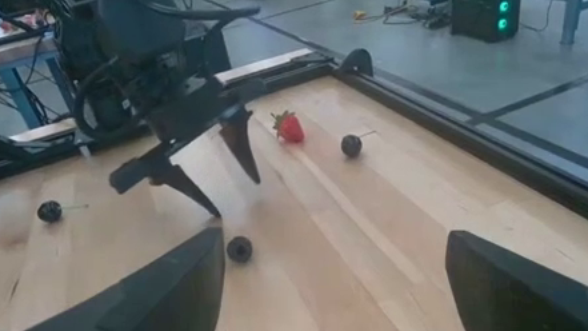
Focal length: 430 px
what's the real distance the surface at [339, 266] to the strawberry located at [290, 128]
Around 245 mm.
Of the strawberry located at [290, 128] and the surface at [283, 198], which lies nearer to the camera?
The surface at [283, 198].
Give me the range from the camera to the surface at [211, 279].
Around 97 mm.
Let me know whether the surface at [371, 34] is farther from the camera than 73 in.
Yes.
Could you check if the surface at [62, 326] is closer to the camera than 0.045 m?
No.
